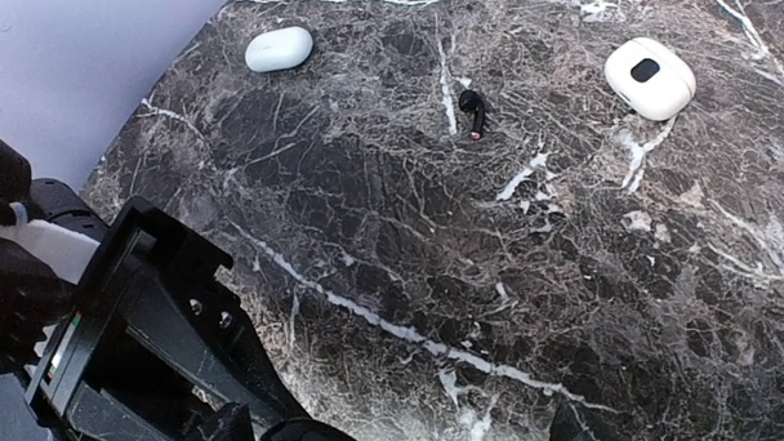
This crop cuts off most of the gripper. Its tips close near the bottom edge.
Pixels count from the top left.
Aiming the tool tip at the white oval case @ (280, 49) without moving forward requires 102 mm to the left and 57 mm up.
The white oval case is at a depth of 344 mm.
